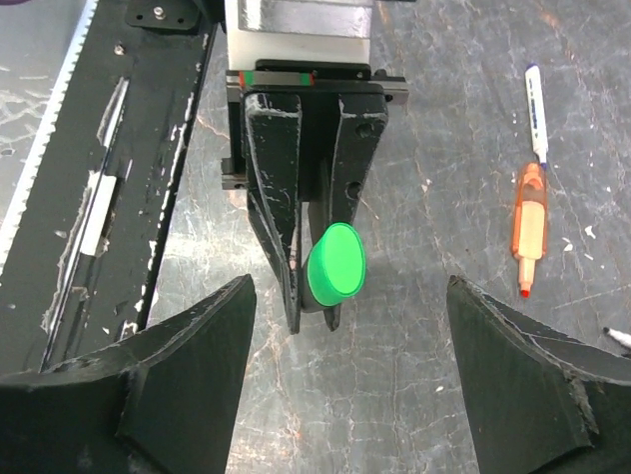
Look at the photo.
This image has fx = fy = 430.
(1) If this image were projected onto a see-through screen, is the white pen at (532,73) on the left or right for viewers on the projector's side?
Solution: right
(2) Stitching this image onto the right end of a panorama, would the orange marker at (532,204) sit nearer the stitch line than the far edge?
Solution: no
